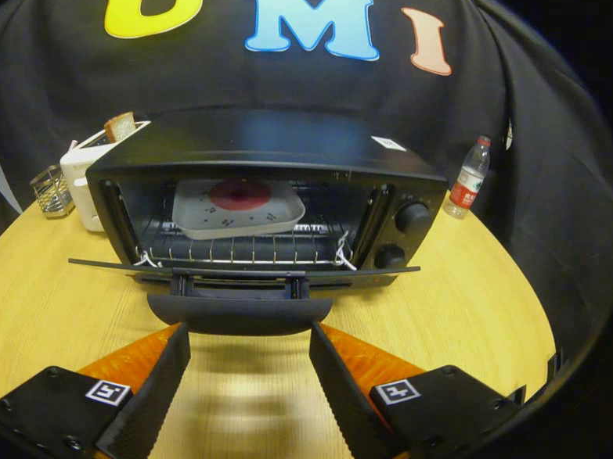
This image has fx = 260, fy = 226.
Need to know if the door handle at (241, 313) is further from the camera than pixel (375, 363).
Answer: yes
For the log: distance between the plastic bottle at (469, 179) and the door handle at (241, 313)?
Answer: about 53.9 cm
Identify whichever of pixel (438, 317) and the plastic bottle at (469, 179) lies farther from the camera.
Answer: the plastic bottle at (469, 179)
Would you say pixel (70, 278) lies more than 10 cm from where the camera is?
Answer: yes
Please estimate how far pixel (472, 227) lies from pixel (473, 231).
Answer: about 1.7 cm
What's the camera's distance to pixel (473, 231)?
Answer: about 47.1 cm
Of pixel (395, 249) and pixel (472, 227), which lies nearer to the camera?
Answer: pixel (395, 249)
Work out how far pixel (456, 328) is from the camera's viewpoint.
Answer: about 27.7 cm
